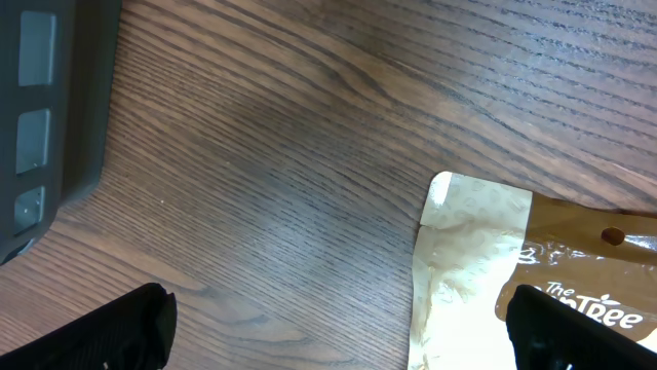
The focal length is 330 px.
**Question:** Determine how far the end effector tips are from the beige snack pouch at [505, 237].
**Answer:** I'd put it at 0.106m.

